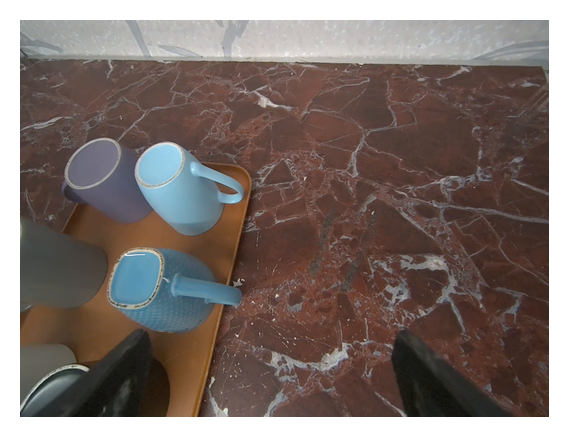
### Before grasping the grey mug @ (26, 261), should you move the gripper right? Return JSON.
{"answer": false}

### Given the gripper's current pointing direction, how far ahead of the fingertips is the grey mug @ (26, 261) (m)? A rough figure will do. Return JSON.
{"answer_m": 0.13}

